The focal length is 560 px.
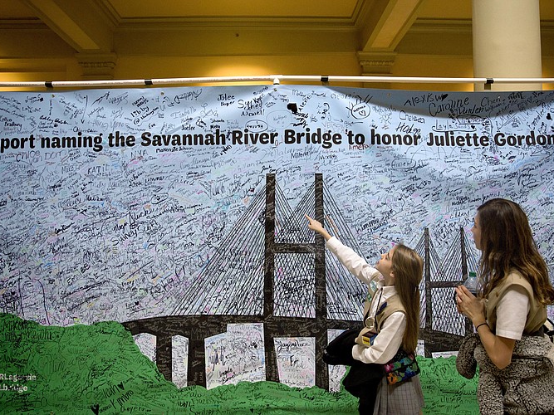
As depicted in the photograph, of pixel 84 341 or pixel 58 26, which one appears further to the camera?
pixel 58 26

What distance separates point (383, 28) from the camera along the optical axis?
20.8 ft

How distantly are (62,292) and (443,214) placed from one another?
2031 mm

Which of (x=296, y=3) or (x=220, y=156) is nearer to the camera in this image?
(x=220, y=156)

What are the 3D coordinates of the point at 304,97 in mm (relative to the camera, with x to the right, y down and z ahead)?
(145, -585, 2974)

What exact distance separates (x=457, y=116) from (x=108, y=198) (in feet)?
6.26

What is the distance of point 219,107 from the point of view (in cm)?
297

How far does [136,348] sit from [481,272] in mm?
1750

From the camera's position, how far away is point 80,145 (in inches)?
116

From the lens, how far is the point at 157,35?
7.32 metres

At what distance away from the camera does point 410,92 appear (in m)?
3.02

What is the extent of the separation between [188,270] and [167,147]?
0.65 meters

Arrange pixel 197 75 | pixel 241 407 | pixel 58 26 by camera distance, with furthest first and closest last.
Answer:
pixel 197 75
pixel 58 26
pixel 241 407

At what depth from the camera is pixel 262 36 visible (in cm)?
735

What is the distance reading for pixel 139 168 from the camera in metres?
2.93

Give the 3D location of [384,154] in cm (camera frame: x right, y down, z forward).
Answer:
(57, -28, 297)

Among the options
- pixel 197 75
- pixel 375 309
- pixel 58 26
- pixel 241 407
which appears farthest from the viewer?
pixel 197 75

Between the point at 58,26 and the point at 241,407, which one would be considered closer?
the point at 241,407

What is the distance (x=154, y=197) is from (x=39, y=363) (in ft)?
3.36

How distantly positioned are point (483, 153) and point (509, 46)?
692 mm

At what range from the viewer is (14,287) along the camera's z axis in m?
2.89

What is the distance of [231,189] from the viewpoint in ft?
9.59

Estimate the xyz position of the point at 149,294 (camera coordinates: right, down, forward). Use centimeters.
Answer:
(-66, 45, 288)
